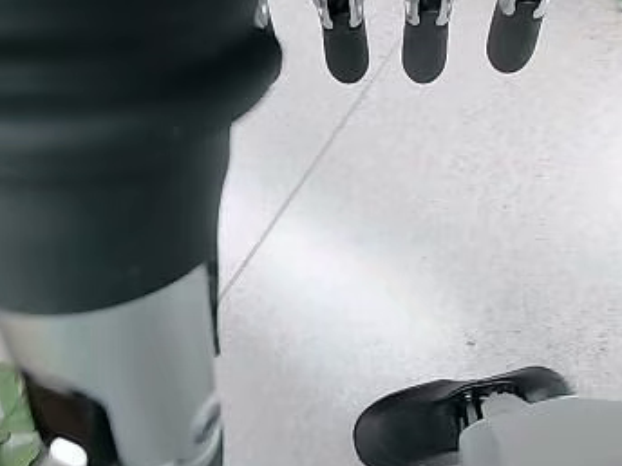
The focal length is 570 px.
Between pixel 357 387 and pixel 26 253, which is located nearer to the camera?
pixel 26 253

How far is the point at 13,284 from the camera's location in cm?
6.7

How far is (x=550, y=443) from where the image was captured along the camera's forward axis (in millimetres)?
237

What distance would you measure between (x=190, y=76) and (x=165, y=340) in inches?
1.32

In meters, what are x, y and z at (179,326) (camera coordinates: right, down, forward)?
(-0.016, 0.012, 0.074)

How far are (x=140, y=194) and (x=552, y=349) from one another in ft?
1.85

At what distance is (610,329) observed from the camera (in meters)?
0.54

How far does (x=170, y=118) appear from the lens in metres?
0.06

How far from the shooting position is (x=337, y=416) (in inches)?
23.84

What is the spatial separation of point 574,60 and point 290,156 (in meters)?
0.34

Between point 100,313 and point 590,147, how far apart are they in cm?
60.3

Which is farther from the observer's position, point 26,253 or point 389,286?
point 389,286

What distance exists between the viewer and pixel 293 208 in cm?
67.1

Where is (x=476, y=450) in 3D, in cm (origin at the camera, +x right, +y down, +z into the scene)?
(7.5, 9.9, 25.8)

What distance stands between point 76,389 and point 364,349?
55.4 cm

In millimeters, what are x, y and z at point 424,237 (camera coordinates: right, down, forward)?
(124, 5, 613)

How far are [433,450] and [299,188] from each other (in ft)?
1.05

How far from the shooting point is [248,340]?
2.151 ft

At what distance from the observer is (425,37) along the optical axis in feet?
0.60

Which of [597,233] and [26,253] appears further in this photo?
[597,233]

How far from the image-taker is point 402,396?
55.6 centimetres
